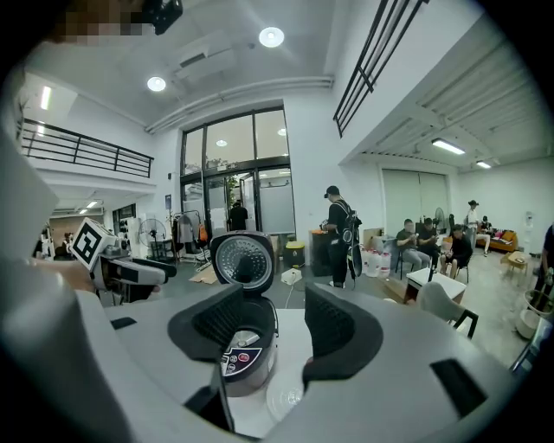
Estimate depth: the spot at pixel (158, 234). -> roughly 10.3ft
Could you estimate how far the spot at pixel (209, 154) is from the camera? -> roughly 11.5ft
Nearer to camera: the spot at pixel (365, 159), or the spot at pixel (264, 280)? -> the spot at pixel (264, 280)
